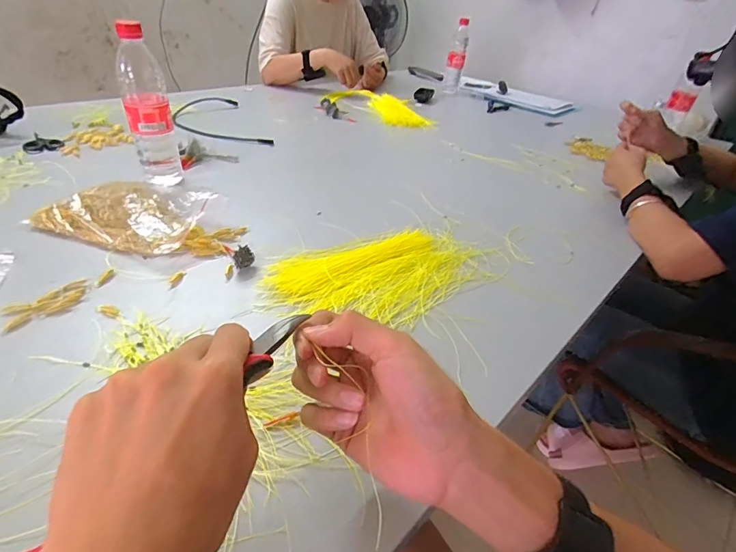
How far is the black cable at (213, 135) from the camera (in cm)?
94.7
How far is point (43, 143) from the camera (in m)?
0.77
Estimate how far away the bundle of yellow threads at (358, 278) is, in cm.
52.1
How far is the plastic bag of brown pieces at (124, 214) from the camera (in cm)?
55.3
